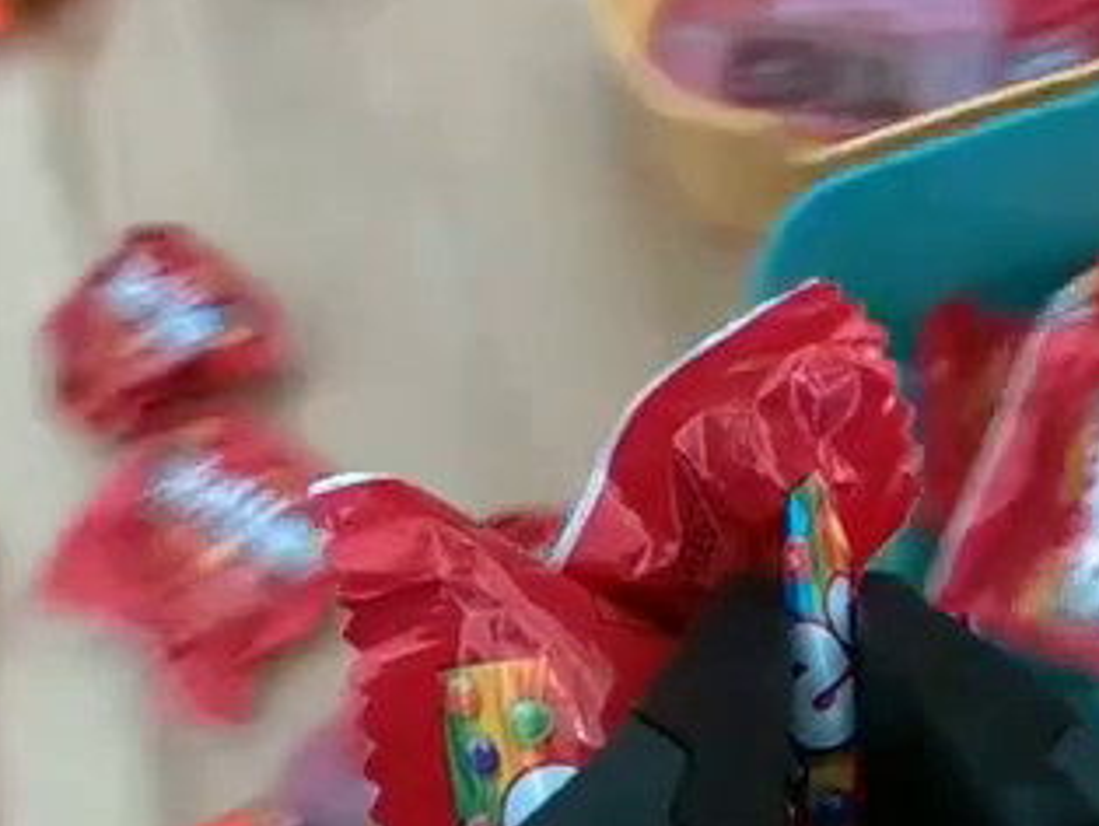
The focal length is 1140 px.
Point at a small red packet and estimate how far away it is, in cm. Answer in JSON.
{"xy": [166, 334], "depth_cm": 31.7}
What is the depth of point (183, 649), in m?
0.291
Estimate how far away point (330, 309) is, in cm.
34.1
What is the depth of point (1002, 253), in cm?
29.6
